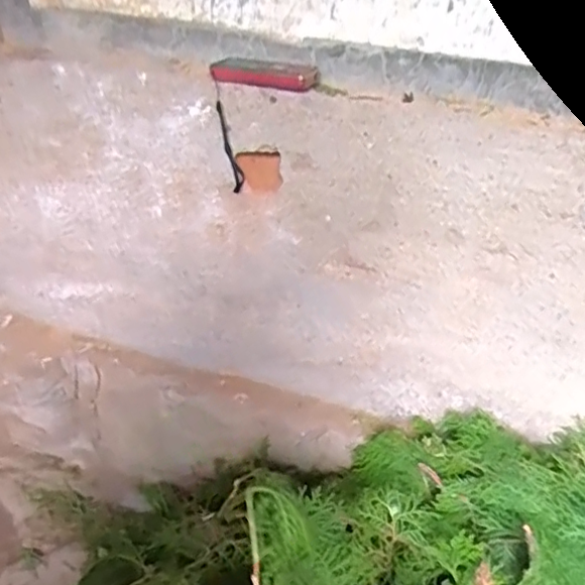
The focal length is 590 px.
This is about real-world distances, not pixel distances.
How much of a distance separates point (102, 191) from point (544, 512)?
26.91 inches

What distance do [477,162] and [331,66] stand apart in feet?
0.680

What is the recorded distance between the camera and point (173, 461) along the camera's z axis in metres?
0.930

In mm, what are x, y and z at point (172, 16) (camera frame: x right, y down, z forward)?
(-148, -341, 735)

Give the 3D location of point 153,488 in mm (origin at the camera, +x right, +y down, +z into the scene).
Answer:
(-221, 313, 948)

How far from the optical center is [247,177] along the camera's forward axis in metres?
0.743

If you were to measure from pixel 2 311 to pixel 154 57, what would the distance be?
20.23 inches

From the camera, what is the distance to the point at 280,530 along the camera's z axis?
1.224 ft

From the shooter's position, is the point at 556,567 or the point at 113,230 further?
the point at 113,230

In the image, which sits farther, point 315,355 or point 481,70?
point 315,355

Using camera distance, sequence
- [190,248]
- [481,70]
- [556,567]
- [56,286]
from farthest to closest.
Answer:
[56,286] > [190,248] > [481,70] > [556,567]

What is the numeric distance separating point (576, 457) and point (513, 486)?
120 millimetres

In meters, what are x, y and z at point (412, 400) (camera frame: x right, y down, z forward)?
(0.161, 0.146, 0.802)

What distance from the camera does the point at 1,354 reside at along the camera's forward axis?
98.1 cm

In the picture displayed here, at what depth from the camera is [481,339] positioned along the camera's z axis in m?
0.735

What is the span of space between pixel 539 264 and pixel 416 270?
13.9cm

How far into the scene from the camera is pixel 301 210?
0.743 meters

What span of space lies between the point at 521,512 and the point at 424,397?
0.189m

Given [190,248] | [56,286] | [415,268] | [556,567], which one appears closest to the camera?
[556,567]

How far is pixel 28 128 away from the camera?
81.2 cm

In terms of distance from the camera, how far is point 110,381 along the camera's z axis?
0.936 m

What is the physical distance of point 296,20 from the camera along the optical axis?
0.695 m

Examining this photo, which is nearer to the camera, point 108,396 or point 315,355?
point 315,355
